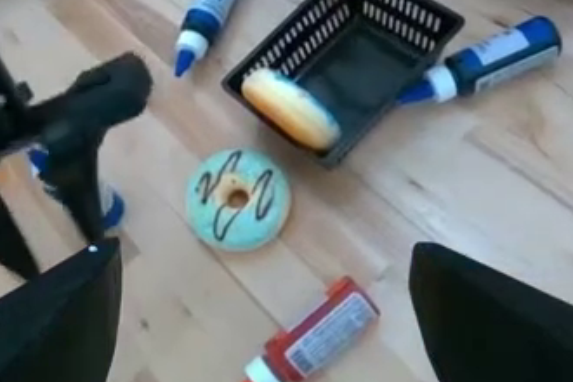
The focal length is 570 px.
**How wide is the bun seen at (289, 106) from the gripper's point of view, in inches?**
1.4 inches

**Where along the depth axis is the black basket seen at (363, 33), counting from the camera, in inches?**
19.3 inches

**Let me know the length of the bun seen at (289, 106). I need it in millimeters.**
81 millimeters

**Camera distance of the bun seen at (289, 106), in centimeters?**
39.5 centimeters

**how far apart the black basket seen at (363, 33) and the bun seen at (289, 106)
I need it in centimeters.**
14.4 centimeters

